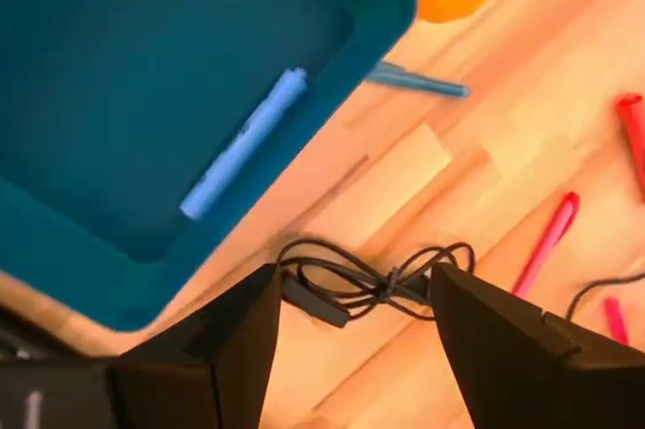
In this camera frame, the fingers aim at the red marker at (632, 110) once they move up.
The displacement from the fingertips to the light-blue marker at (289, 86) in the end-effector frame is three centimetres to the left, five centimetres up and seventeen centimetres forward.
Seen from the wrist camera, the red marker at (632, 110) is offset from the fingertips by twenty-five centimetres to the right.
